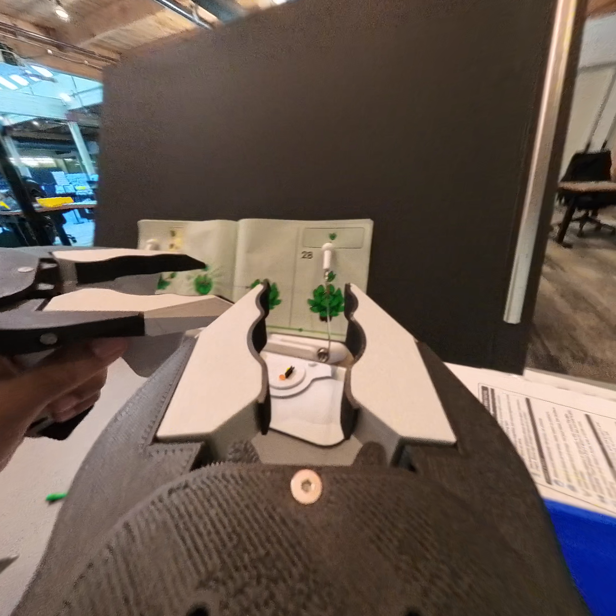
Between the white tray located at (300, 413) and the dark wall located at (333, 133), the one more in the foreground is the dark wall.
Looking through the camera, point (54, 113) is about 4.798 m away.
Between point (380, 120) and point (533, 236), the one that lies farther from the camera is point (380, 120).
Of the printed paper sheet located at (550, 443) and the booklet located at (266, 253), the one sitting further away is the printed paper sheet.
